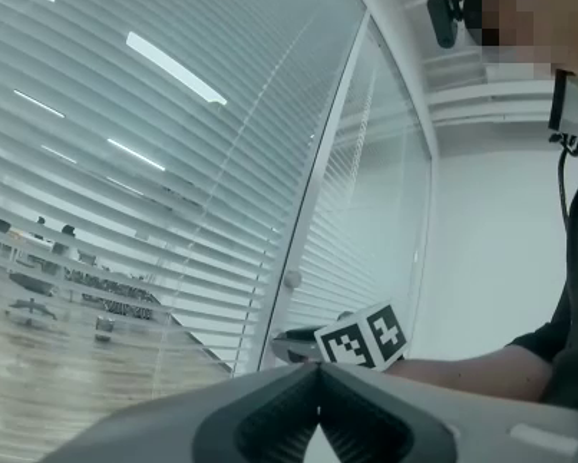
Operator: Estimate the camera's range to pixel x=515, y=234.
[A] 740 millimetres
[B] 1070 millimetres
Robot: A
Operator: So is pixel x=449, y=202 further from the camera than 500 millimetres, would you say?
[A] No
[B] Yes
Robot: B
Operator: I'd like to know the distance between pixel x=449, y=202 and pixel x=412, y=264.
[A] 563 millimetres
[B] 963 millimetres
Robot: A
Operator: What distance is there between pixel x=323, y=131 and pixel x=217, y=248?
[A] 188 millimetres
[B] 272 millimetres
[C] 395 millimetres
[D] 572 millimetres
Robot: B
Operator: I'd like the distance from the camera to pixel x=323, y=131.
[A] 374 millimetres
[B] 194 millimetres
Robot: A
